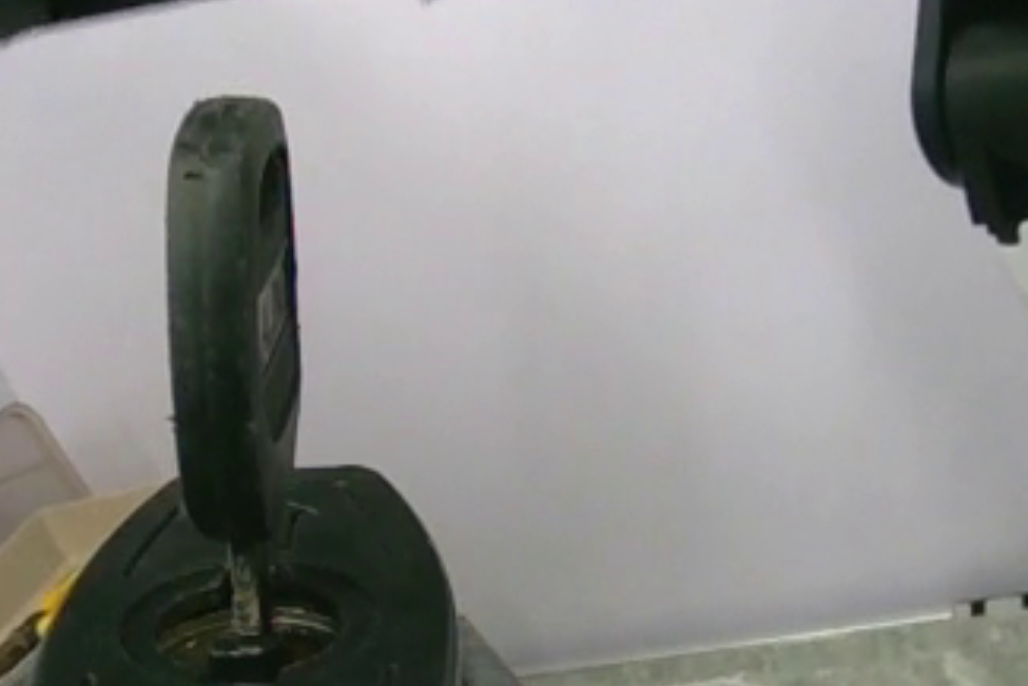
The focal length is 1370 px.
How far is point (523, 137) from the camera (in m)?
0.82
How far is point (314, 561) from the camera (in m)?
0.11
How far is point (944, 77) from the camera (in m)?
0.44
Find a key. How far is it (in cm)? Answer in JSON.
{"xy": [232, 156], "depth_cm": 8.8}
